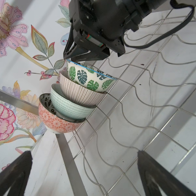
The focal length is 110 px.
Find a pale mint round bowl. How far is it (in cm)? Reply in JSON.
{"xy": [68, 107], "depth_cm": 21.2}
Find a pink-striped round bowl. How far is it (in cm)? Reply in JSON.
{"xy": [79, 91], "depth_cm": 20.9}
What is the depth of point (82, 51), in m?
0.174
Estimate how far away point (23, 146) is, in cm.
47.6
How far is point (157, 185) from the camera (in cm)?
7.4
